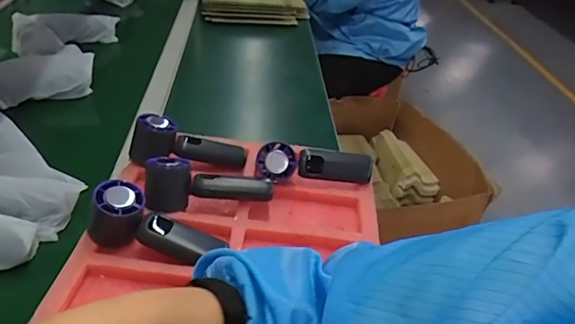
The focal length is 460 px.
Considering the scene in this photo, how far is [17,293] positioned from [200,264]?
25.9 cm

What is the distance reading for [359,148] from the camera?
1.549 meters

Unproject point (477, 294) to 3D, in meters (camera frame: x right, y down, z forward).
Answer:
(0.097, 0.068, 0.239)

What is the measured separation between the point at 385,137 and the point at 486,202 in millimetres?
439

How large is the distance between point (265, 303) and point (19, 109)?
61.4 centimetres

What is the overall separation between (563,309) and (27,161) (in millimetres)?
592

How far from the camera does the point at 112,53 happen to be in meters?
0.993

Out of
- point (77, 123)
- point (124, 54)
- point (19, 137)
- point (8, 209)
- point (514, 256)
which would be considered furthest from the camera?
point (124, 54)

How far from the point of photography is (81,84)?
0.778 metres

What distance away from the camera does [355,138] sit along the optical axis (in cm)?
152.3

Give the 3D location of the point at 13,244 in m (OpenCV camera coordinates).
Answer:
(-0.290, 0.087, 0.480)

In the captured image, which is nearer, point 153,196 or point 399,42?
point 153,196

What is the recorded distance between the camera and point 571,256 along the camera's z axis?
208mm

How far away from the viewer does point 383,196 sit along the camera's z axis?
1.352m

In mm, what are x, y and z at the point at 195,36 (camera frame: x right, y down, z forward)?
(-226, -308, 1128)

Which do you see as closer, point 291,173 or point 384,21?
point 291,173

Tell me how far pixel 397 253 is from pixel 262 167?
0.315 metres

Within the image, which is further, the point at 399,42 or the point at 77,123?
the point at 399,42

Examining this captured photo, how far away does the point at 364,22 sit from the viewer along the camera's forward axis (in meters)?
1.460

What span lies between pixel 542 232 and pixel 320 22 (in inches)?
50.51

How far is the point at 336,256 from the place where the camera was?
0.423 m

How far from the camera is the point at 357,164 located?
0.619 meters

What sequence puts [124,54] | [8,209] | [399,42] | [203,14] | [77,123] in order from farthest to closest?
1. [399,42]
2. [203,14]
3. [124,54]
4. [77,123]
5. [8,209]
